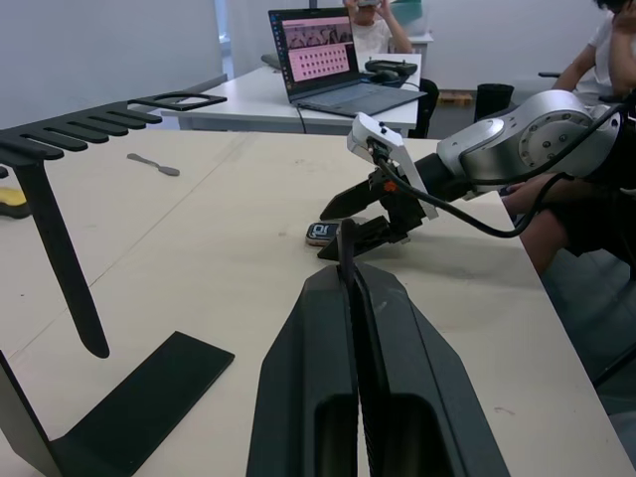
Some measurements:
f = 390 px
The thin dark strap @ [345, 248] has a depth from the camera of 9.9 centimeters.
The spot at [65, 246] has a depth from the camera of 16.1 centimeters.
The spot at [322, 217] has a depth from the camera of 42.2 centimeters.
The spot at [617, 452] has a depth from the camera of 21.7 centimeters.
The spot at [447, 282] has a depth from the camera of 34.4 centimeters.
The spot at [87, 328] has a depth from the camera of 18.2 centimeters.
